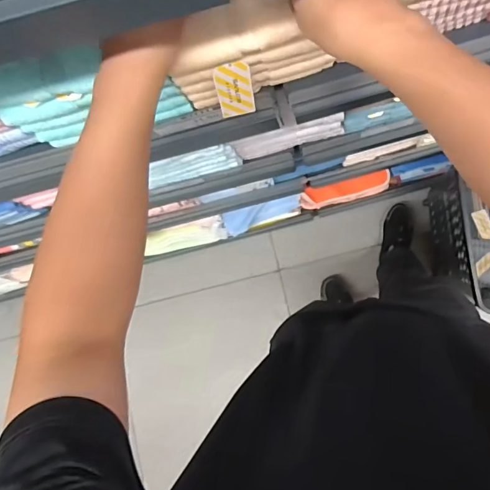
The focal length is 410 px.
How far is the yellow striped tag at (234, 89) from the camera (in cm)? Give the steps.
Edge pixels: (229, 62), (239, 115)
Actual span ≈ 5.9 cm
Span in pixels = √((239 - 229)² + (115 - 62)²) = 54 px
Depth = focal length × actual span / span in pixels = 410 × 5.9 / 54 = 44.8 cm
